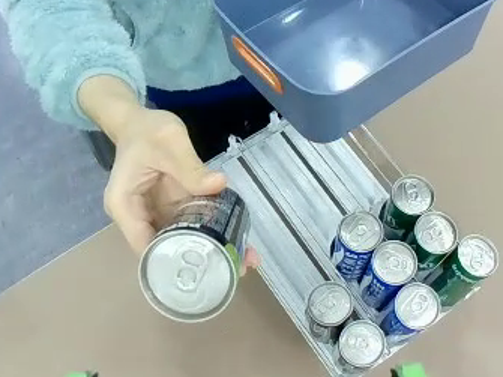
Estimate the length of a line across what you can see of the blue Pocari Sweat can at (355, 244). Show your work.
Physical span ≈ 4.2 cm
Edge pixels: (337, 236), (371, 252)
Span in the image = √((371 − 337)² + (252 − 236)²) = 38 px
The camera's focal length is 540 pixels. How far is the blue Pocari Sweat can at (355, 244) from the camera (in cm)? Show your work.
Depth = focal length × physical span ÷ span in the image = 540 × 4.2 ÷ 38 = 59.7 cm
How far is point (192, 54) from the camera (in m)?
0.753
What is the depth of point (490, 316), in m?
0.685
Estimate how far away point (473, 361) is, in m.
0.664
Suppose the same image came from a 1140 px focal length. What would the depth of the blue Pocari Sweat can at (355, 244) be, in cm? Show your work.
Depth = focal length × physical span ÷ span in the image = 1140 × 4.2 ÷ 38 = 126.0 cm
